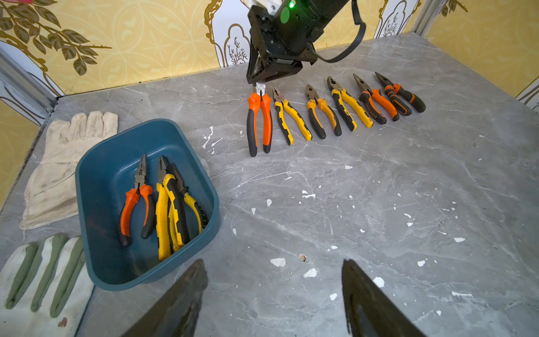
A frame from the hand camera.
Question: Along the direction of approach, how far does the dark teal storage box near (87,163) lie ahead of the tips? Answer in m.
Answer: around 0.214 m

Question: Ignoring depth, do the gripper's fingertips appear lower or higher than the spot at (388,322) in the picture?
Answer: higher

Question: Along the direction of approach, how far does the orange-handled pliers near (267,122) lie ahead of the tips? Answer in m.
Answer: around 0.279 m

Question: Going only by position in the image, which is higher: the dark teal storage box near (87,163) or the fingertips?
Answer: the dark teal storage box near (87,163)

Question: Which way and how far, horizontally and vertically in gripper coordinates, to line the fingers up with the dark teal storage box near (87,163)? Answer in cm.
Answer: 30.3 cm left and 5.3 cm down

